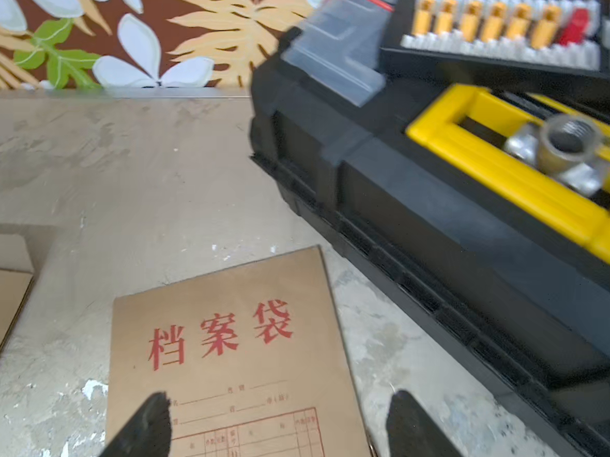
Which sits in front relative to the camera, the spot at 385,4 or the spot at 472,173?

spot at 472,173

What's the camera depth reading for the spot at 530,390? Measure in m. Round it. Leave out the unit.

0.23

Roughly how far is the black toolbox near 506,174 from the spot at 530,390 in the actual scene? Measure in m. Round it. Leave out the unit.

0.12

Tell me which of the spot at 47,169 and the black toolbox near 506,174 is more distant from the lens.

spot at 47,169

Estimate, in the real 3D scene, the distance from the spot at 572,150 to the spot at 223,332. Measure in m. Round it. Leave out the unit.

0.31

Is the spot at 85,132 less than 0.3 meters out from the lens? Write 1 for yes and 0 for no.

0

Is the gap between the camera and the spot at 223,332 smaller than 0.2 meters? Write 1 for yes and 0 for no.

0

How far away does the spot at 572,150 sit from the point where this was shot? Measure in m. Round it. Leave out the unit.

0.20

